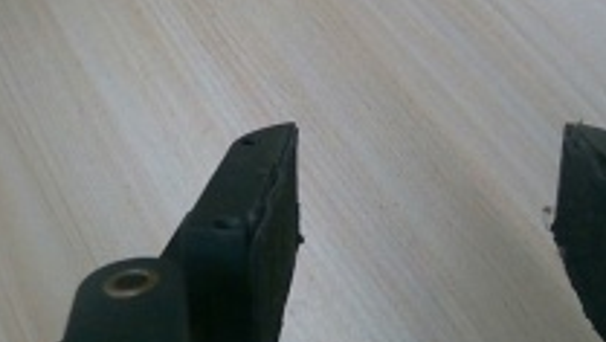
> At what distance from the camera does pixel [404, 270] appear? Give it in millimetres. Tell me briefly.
The range from the camera to pixel [404, 270] is 171 mm.
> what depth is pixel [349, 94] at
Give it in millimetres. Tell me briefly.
The estimated depth of pixel [349, 94] from the camera is 187 mm.
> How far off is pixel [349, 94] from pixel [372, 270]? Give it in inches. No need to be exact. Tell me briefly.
The distance of pixel [372, 270] from pixel [349, 94] is about 2 in.
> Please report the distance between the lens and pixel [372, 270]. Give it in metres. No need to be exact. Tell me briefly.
The estimated depth of pixel [372, 270] from the camera is 0.17 m.
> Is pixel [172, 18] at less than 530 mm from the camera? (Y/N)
Y
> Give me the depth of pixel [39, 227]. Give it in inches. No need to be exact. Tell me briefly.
The depth of pixel [39, 227] is 8 in.
